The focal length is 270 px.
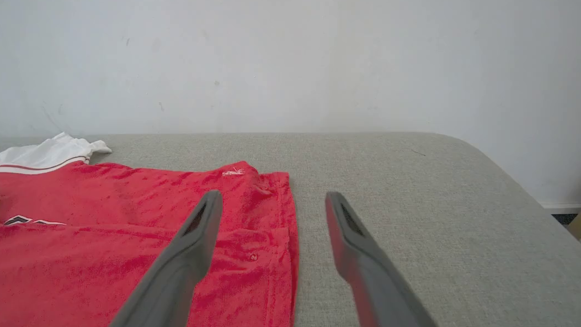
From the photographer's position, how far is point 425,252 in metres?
0.250

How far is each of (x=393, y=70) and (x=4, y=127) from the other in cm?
87.8

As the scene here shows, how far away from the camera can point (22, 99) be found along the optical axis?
21.41 inches

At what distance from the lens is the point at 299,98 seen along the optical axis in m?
0.554

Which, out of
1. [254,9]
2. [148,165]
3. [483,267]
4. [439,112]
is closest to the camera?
[483,267]

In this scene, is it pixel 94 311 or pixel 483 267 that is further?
pixel 483 267

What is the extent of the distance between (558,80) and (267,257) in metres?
0.662

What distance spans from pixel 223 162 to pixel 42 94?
0.499 m

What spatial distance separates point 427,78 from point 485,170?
9.04 inches

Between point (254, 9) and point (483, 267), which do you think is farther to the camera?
point (254, 9)

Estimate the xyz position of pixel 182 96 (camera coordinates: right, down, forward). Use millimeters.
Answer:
(-222, -136, 546)

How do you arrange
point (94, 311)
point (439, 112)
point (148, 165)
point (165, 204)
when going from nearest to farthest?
point (94, 311), point (165, 204), point (148, 165), point (439, 112)

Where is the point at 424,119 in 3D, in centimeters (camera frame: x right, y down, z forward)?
(27.8, -9.2, 58.4)

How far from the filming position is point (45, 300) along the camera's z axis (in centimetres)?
19.3

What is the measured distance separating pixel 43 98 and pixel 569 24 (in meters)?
1.027

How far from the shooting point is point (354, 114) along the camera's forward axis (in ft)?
1.893

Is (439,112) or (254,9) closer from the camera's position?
(254,9)

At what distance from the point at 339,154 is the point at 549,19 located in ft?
1.483

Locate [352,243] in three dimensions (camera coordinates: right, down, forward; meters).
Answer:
(0.018, 0.024, 0.083)

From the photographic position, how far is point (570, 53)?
19.84 inches

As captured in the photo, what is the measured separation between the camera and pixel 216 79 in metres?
0.527

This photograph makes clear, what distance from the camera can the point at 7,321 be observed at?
0.589ft

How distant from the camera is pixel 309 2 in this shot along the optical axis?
45.5cm
